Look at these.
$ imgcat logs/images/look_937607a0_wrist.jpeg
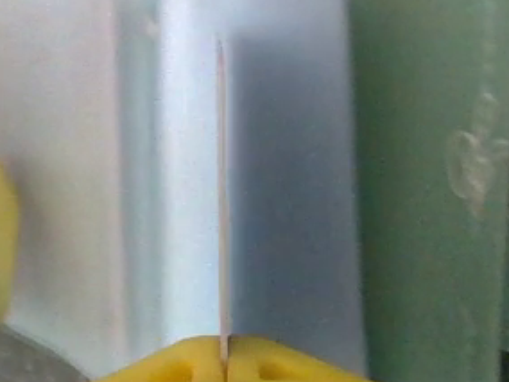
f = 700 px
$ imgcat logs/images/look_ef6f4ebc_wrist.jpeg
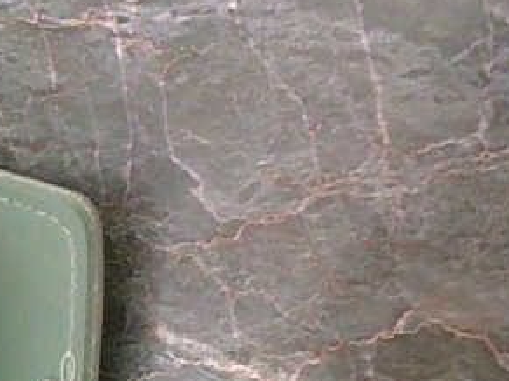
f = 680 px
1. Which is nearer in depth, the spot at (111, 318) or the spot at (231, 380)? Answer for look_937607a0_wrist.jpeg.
When the spot at (111, 318) and the spot at (231, 380) are compared by distance to the camera, the closer is the spot at (231, 380).
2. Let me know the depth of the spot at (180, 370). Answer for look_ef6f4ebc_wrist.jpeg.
The camera sees the spot at (180, 370) at a depth of 108 mm.
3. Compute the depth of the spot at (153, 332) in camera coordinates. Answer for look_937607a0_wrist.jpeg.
The spot at (153, 332) lies at roughly 158 mm from the camera.
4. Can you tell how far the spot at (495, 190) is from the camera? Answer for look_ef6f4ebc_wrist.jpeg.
Along the camera's viewing axis, the spot at (495, 190) is 86 mm out.
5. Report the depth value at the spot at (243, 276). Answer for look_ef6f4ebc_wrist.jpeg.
Relative to the camera, the spot at (243, 276) sits at a depth of 101 mm.
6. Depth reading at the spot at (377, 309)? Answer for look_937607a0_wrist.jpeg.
The camera is separated from the spot at (377, 309) by 126 mm.
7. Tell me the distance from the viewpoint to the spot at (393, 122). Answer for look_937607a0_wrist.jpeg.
The camera is separated from the spot at (393, 122) by 117 mm.
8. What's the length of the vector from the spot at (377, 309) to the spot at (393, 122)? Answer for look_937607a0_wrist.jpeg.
distance from the spot at (377, 309) to the spot at (393, 122) is roughly 33 mm
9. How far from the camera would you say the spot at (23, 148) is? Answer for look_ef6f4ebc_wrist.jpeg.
Relative to the camera, the spot at (23, 148) sits at a depth of 112 mm.
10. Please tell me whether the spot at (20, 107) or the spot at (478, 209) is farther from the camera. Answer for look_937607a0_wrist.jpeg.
Comparing the spot at (478, 209) and the spot at (20, 107), the more distant object is the spot at (20, 107).
